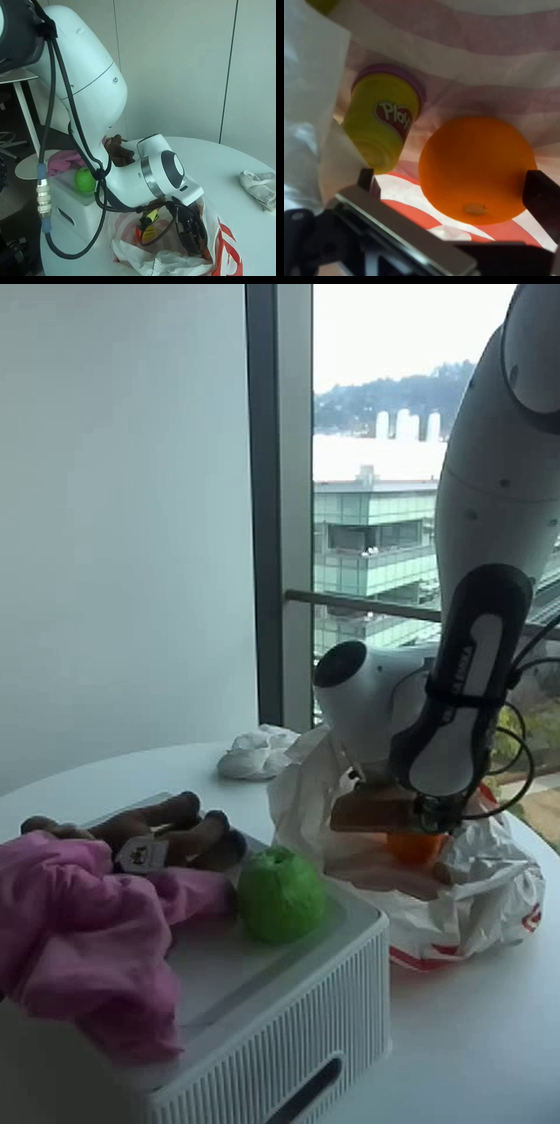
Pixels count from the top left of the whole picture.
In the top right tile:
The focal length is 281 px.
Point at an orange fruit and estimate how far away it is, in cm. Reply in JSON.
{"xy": [474, 164], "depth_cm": 15.7}
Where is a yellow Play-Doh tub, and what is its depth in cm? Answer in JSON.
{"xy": [382, 121], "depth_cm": 15.4}
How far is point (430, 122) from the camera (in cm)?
20.0
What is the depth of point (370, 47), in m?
0.166
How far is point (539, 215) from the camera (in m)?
0.145
